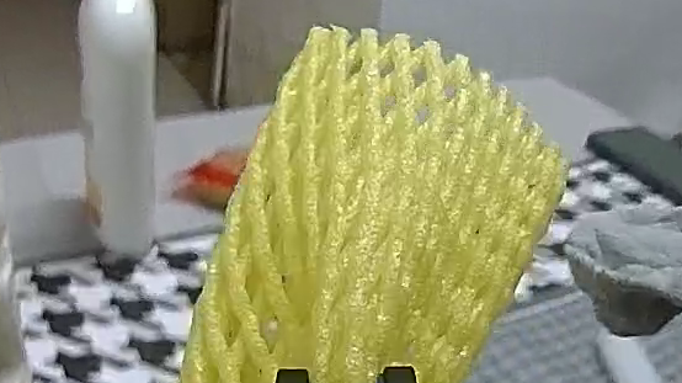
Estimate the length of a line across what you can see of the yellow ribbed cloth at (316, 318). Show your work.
Actual size ≈ 4.9 cm
Opposite edges: (207, 275), (464, 376)
Size in the image = sqrt((464 - 207)^2 + (376 - 275)^2) = 276 px
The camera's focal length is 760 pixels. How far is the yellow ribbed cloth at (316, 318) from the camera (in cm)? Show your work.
Depth = focal length * actual size / size in the image = 760 * 4.9 / 276 = 13.5 cm
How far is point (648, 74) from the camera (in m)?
1.98
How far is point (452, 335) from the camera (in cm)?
13.4
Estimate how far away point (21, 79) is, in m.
2.58
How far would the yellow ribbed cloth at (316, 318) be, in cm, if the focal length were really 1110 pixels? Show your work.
Depth = focal length * actual size / size in the image = 1110 * 4.9 / 276 = 19.7 cm
